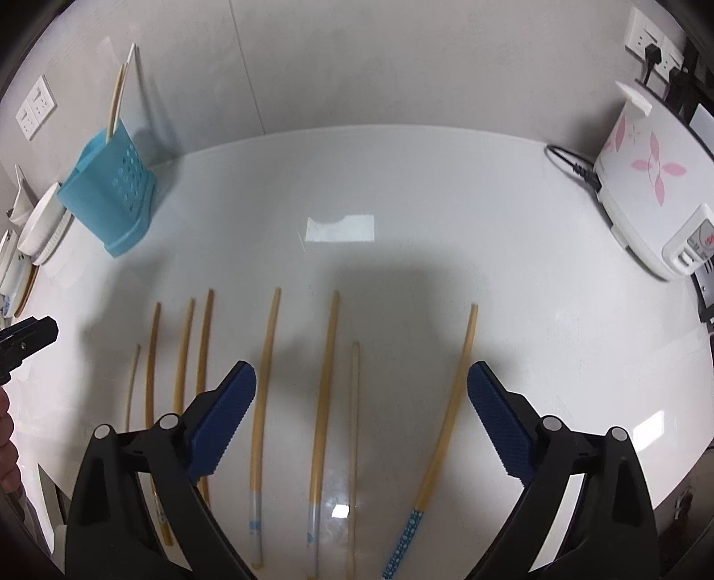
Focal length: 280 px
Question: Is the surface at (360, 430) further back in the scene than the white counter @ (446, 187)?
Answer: No

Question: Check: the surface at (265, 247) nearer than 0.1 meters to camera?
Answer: No

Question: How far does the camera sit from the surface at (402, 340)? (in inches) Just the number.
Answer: 8

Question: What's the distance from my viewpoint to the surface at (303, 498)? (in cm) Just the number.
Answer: 15

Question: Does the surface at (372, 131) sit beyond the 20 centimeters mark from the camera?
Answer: Yes

